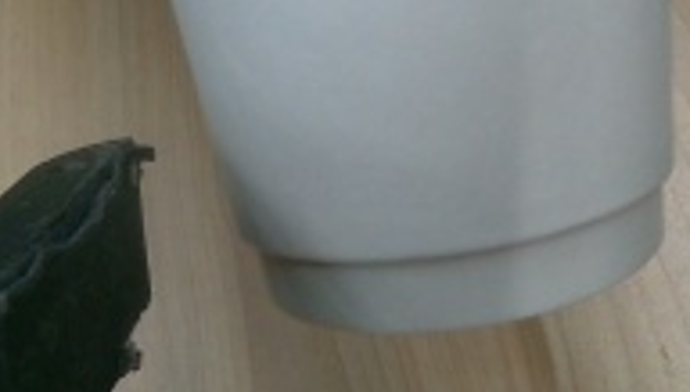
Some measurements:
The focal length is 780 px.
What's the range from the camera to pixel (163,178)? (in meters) 0.214 meters.
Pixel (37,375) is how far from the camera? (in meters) 0.068 meters.
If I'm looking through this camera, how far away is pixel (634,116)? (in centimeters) 9.3 centimeters.
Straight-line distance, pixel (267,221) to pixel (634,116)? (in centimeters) 4.8 centimeters.
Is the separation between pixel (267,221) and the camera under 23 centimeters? Yes.
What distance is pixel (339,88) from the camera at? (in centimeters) 9.0 centimeters.
